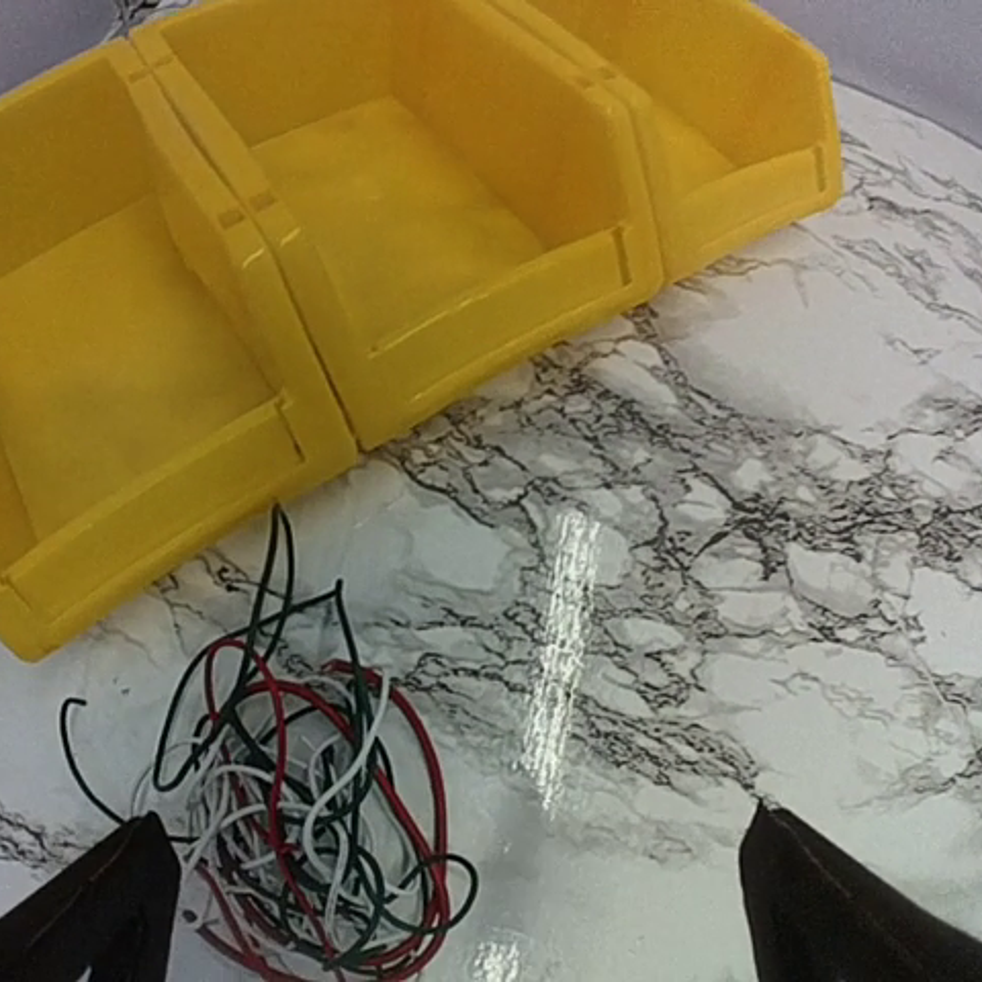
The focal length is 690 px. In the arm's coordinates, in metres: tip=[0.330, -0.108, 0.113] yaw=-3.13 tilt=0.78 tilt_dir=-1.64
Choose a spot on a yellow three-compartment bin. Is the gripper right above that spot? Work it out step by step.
Yellow three-compartment bin: pixel (232, 246)
Going straight down, the gripper lands at: (435, 807)
Offset right in the picture ≈ -0.053 m
Offset up in the picture ≈ 0.136 m
Picture right, in the arm's axes = (cos(yaw), sin(yaw)) = (cos(-3.13), sin(-3.13)) = (-1.000, -0.012)
Picture up, in the arm's axes = (-sin(yaw), cos(yaw)) = (0.012, -1.000)
Move = offset right · picture right + offset up · picture up = -0.053 · (-1.000, -0.012) + 0.136 · (0.012, -1.000) = (0.055, -0.135) m
New position = tip + move = (0.330, -0.108) + (0.055, -0.135) = (0.385, -0.243) m
Distance to move = √(0.055² + (-0.135)²) = 0.146 m
Lined up (within 0.02 m)? 0.146 ≥ 0.02, so no
